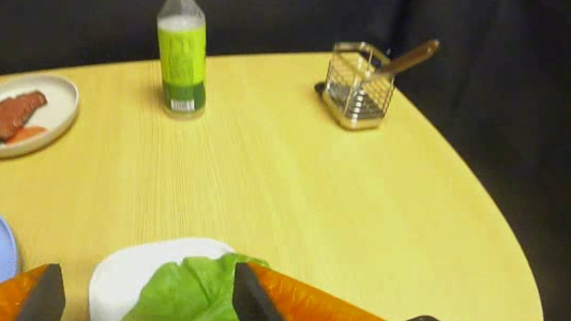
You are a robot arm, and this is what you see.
The desk at <315, 203> and the bowl at <17, 115> are 42.4cm apart.
The point at <431, 44> appears at a camera distance of 38.1cm.
Measured from the camera, the bowl at <17, 115> is 38.4cm away.
The depth at the desk at <315, 203> is 38.7cm.
Of the white tray at <128, 278> and the bottle at <181, 45>, the more remote from the camera is the bottle.
Of the point at <439, 243> and the point at <384, 135>, the shallower in depth is the point at <439, 243>.
